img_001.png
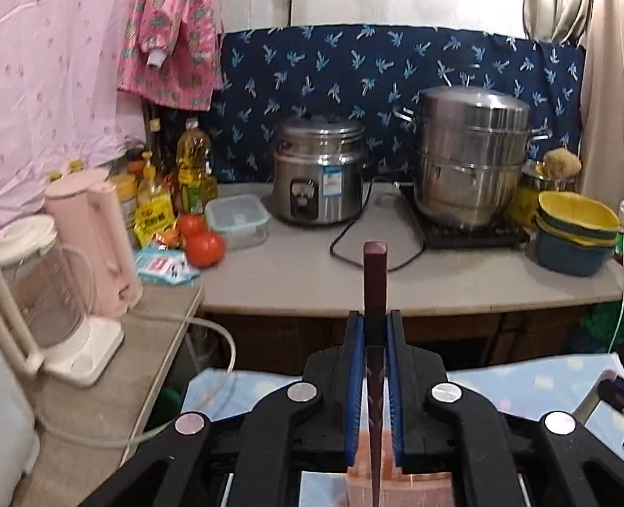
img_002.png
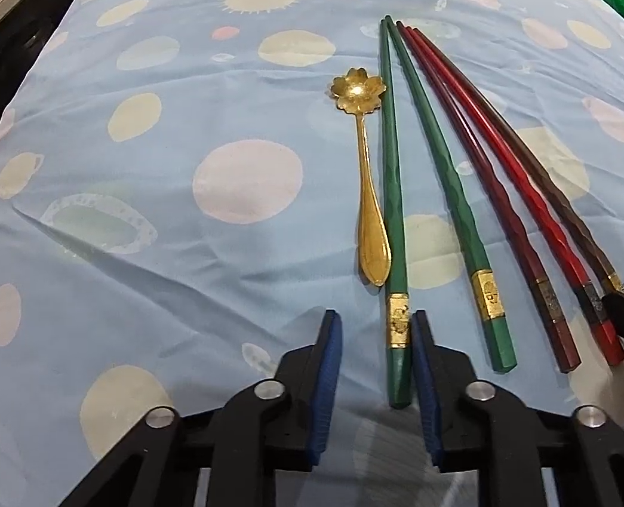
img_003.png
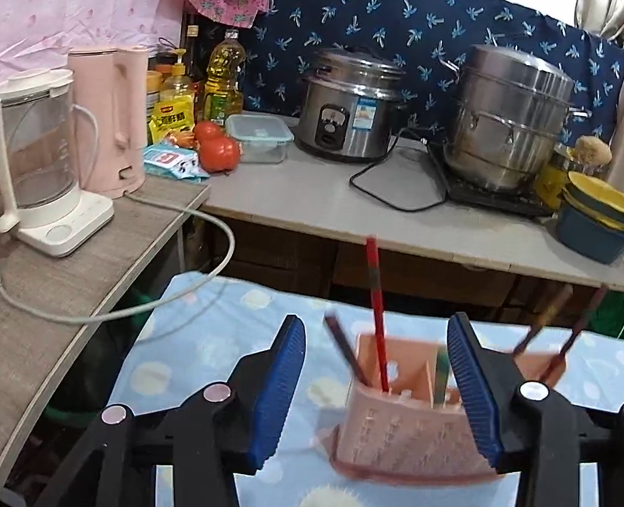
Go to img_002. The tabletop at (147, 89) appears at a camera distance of 189mm.
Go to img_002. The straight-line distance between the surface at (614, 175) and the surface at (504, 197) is 89mm.
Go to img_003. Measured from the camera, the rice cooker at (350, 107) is 784mm away.
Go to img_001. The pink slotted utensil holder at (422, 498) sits 284mm from the camera.
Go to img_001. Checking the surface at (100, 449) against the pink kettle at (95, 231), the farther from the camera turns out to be the pink kettle at (95, 231).
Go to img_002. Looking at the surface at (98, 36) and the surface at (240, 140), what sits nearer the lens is the surface at (240, 140).
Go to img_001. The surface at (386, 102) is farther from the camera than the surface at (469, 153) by 308mm.
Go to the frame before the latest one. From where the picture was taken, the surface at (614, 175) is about 155mm away.
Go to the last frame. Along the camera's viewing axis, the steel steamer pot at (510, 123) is 649mm out.
